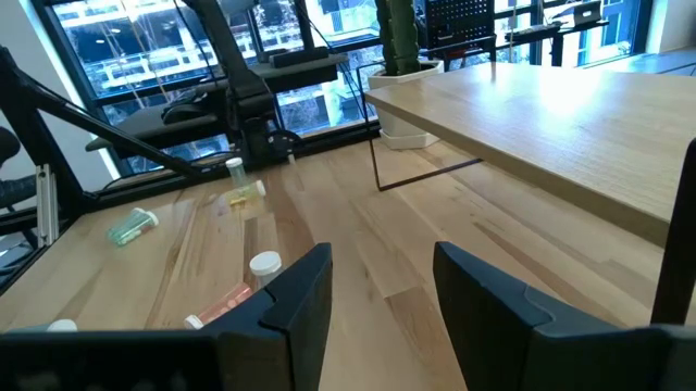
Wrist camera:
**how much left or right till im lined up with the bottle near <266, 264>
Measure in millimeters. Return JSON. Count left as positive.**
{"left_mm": 86}

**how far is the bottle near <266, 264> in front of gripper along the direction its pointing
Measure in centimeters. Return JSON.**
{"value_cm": 16.4}

